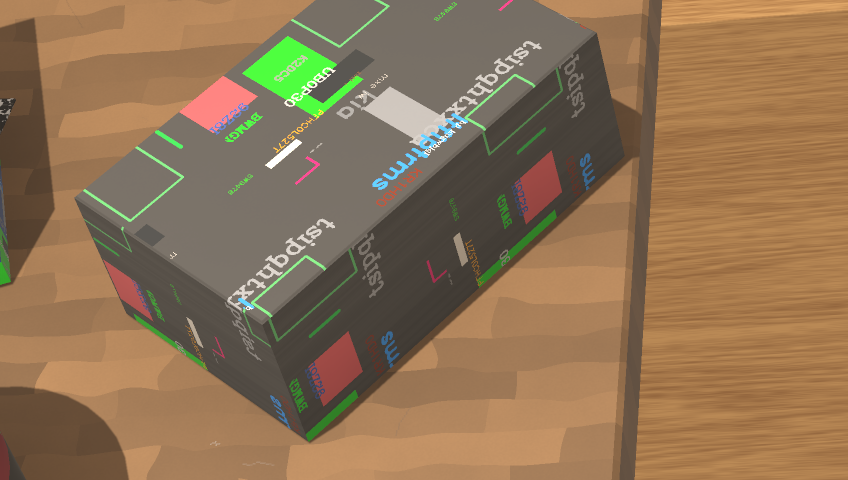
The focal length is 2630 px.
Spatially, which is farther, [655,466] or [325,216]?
[655,466]

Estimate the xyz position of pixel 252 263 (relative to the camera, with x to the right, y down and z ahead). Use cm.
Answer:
(-5.4, 0.7, 82.3)

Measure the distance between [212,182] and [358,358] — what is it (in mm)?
74

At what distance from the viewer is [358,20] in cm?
89.0

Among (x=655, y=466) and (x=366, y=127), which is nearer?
(x=366, y=127)

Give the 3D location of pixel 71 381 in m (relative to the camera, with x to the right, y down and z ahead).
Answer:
(-0.119, 0.048, 0.889)

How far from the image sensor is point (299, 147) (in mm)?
854

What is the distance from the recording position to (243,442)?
2.804ft

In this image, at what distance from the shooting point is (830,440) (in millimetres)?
1717

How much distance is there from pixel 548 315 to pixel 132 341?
5.68 inches

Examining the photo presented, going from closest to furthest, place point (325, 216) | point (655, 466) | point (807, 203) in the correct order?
point (325, 216) < point (655, 466) < point (807, 203)

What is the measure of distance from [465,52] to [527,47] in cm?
2.1

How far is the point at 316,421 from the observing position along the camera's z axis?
2.776ft

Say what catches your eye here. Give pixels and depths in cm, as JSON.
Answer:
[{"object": "box", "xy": [352, 190], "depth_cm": 83.6}]

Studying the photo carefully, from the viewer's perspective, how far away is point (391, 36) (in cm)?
88.1

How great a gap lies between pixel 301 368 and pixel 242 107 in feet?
0.321

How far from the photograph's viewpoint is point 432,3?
2.913ft

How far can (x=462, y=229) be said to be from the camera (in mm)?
857
